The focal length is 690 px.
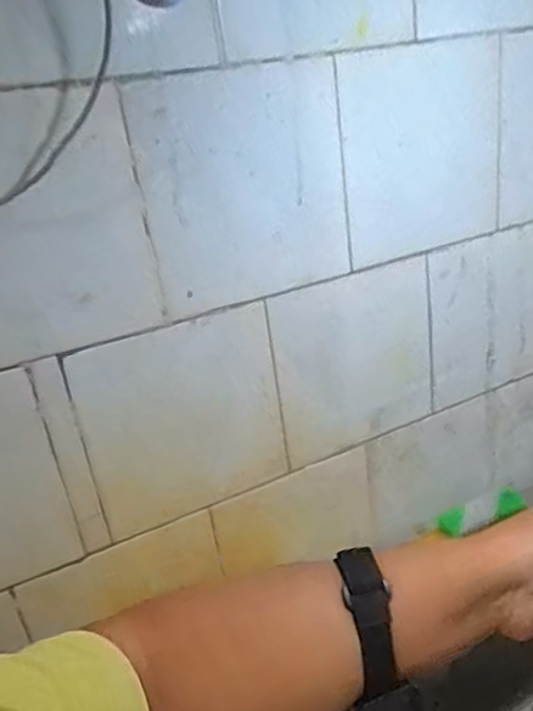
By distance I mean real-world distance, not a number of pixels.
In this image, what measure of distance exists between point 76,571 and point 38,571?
2.7 centimetres

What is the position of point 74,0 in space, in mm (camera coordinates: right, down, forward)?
(-112, -208, 442)

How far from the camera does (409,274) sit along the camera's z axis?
0.563 metres

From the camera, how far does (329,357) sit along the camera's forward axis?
54.9 cm

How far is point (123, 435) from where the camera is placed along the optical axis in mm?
498

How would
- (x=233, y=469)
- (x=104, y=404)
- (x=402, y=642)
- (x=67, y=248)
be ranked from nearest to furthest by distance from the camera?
(x=402, y=642) → (x=67, y=248) → (x=104, y=404) → (x=233, y=469)

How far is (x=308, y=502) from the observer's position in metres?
0.582

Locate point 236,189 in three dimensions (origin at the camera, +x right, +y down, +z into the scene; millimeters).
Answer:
(-19, -110, 481)

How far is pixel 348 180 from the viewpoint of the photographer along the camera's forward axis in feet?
1.705

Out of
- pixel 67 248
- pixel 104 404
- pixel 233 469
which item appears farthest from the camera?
pixel 233 469

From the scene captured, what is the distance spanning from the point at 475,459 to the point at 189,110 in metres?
0.411

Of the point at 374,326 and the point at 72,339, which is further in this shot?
the point at 374,326

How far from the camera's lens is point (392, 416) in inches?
23.61

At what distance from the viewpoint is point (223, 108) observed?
0.463m

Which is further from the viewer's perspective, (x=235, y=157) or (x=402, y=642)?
(x=235, y=157)

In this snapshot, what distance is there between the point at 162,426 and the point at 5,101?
0.226 meters

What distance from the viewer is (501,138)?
0.572 metres

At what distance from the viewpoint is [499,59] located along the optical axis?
1.797ft

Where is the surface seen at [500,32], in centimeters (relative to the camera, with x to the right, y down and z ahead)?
(18.0, -24.4, 54.1)

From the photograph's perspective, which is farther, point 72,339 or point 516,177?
point 516,177

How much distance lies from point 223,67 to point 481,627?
38.0 centimetres

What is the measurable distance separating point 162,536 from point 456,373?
29.4cm

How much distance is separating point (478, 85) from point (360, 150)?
0.115 m
